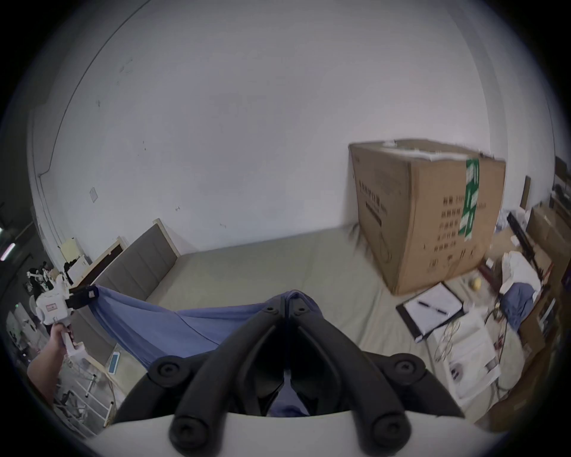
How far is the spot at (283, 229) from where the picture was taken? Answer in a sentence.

The spot at (283, 229) sits 114.8 cm from the camera.

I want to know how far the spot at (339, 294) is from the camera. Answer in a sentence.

Measured from the camera, the spot at (339, 294) is 63.9 cm away.

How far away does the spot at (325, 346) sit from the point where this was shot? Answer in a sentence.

The spot at (325, 346) lies at roughly 5.8 cm from the camera.

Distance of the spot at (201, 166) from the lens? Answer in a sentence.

The spot at (201, 166) appears at a camera distance of 96.7 cm.

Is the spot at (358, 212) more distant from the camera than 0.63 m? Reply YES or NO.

YES

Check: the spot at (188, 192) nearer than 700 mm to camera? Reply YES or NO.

NO

